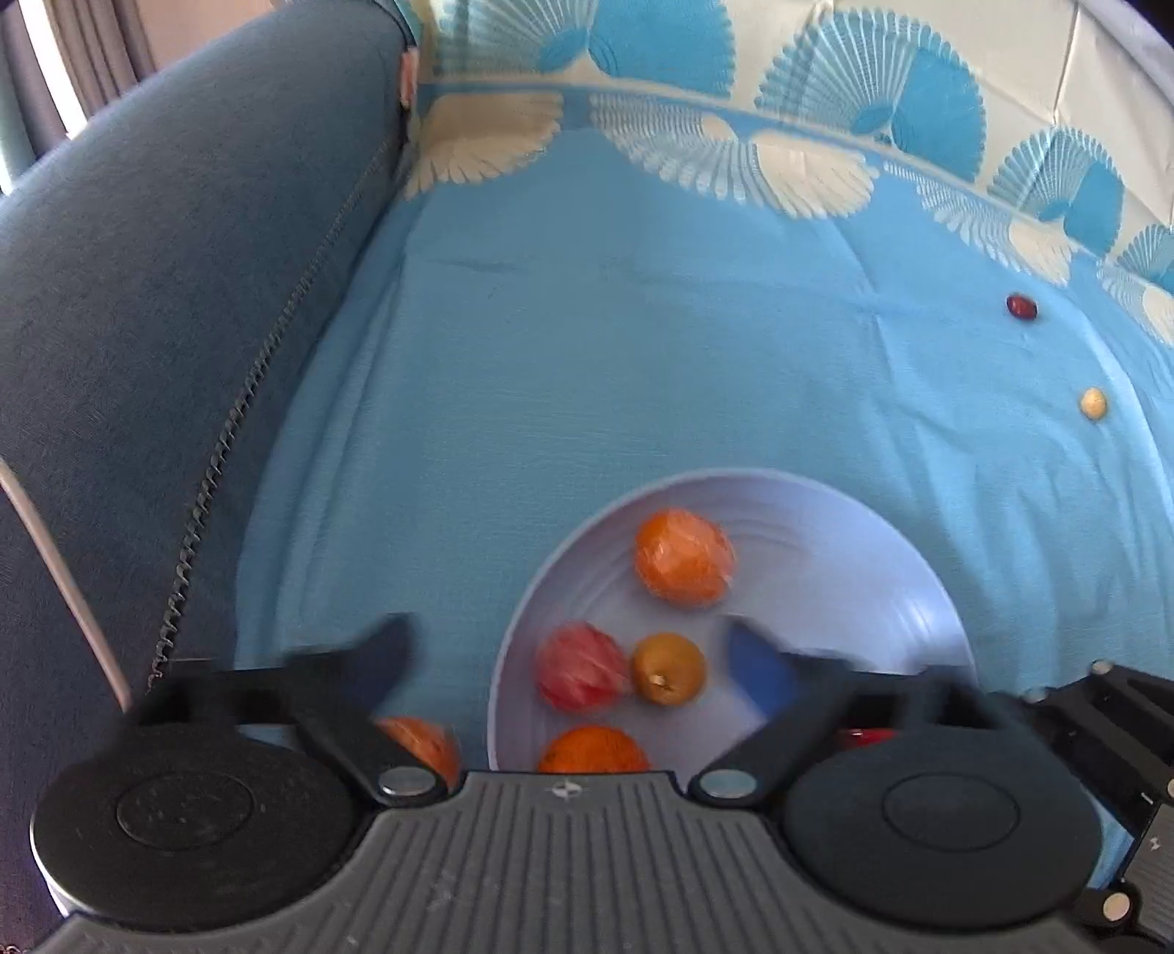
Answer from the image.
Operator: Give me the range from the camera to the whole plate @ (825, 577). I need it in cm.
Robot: 21.3 cm.
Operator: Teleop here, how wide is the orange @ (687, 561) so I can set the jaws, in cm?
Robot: 3.9 cm.
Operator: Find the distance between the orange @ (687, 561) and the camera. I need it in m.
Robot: 0.195 m.
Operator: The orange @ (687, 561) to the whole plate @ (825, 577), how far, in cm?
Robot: 7.0 cm.
